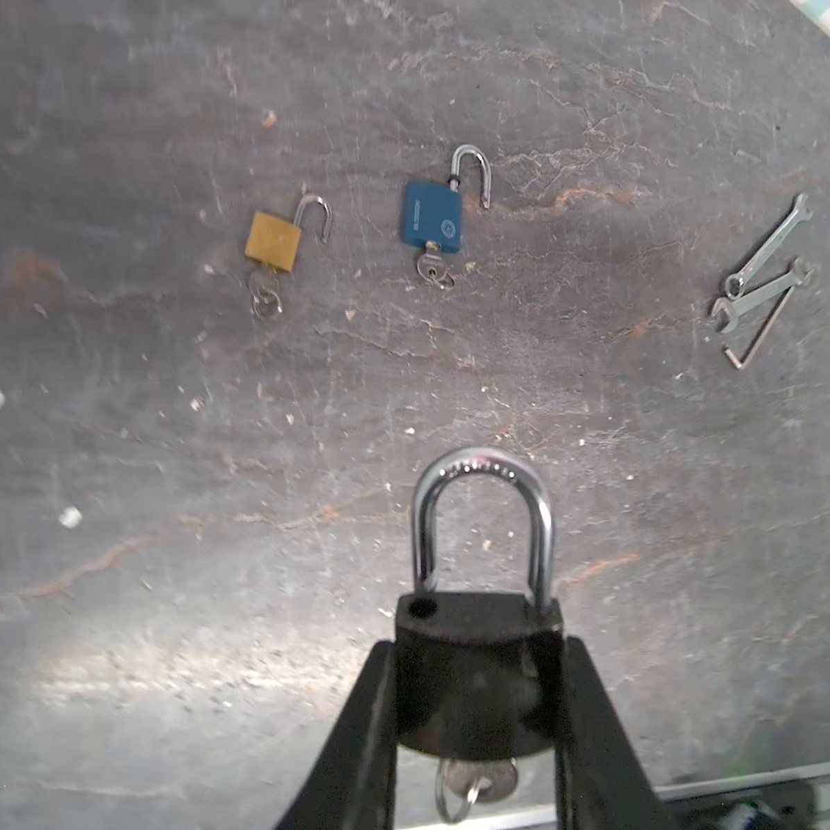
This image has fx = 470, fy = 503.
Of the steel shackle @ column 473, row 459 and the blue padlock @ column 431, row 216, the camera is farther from the blue padlock.
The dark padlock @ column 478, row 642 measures 3.1 centimeters across.
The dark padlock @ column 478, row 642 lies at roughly 8.3 centimeters from the camera.
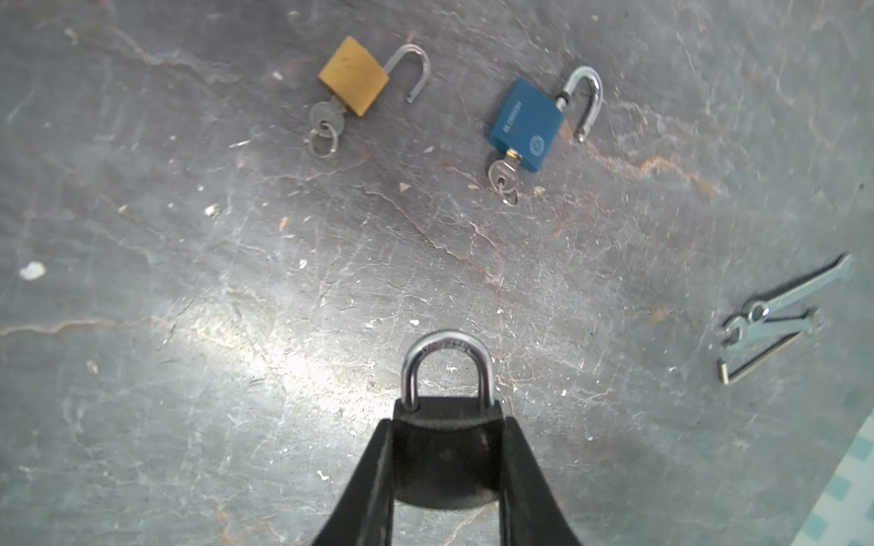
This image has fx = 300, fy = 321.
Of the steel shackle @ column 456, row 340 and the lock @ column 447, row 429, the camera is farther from the steel shackle.
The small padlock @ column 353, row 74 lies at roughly 14.8 centimeters from the camera.
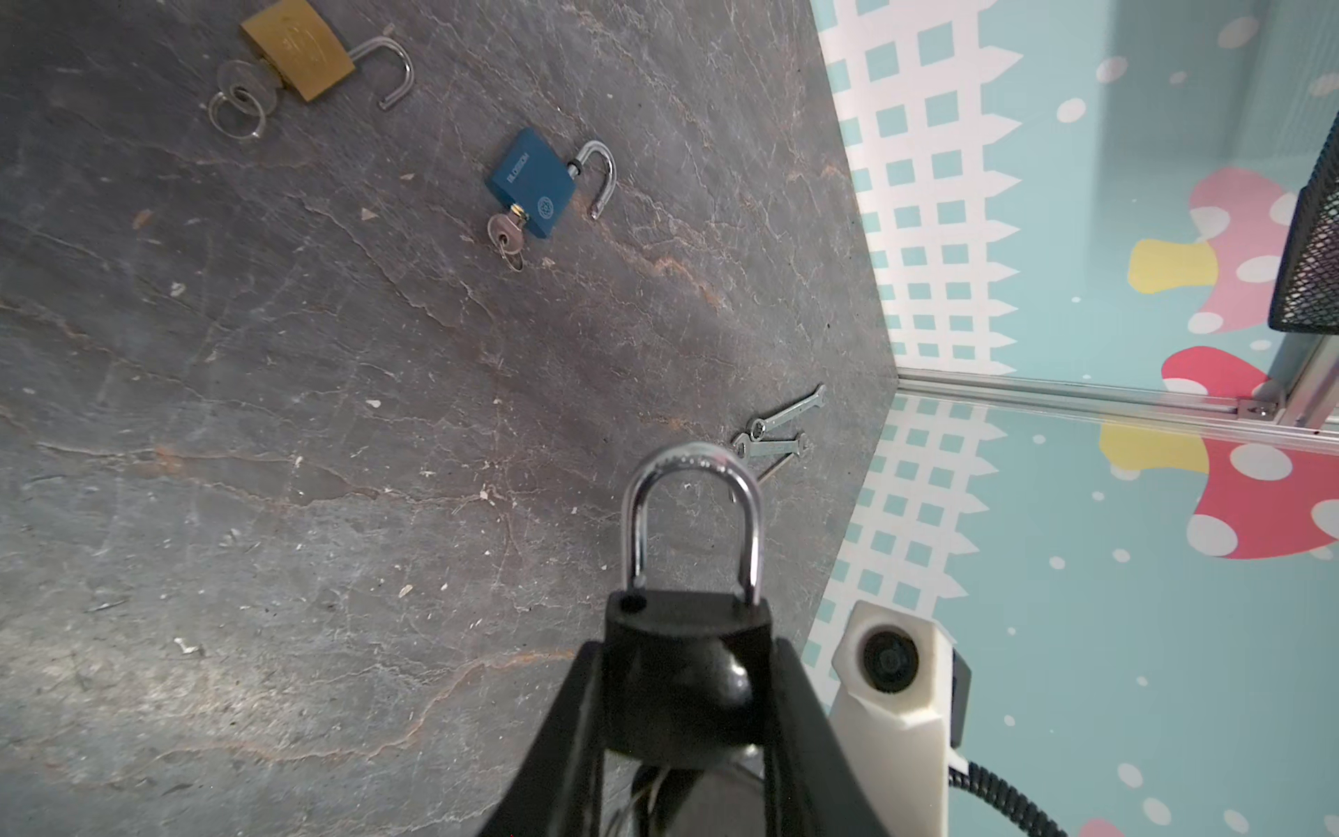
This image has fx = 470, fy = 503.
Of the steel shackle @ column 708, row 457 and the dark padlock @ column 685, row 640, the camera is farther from the steel shackle.
